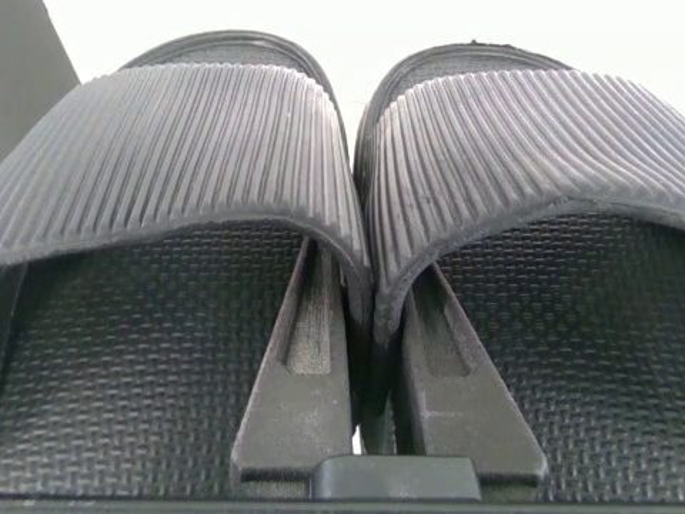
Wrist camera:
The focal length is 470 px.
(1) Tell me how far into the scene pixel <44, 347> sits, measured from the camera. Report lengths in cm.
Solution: 11.3cm
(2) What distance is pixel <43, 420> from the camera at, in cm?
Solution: 10.6cm
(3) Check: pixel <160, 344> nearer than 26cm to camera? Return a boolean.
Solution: true
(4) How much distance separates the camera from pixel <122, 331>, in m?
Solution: 0.116m
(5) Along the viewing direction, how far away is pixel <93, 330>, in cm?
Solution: 11.6cm
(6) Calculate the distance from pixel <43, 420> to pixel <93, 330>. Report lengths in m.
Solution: 0.023m
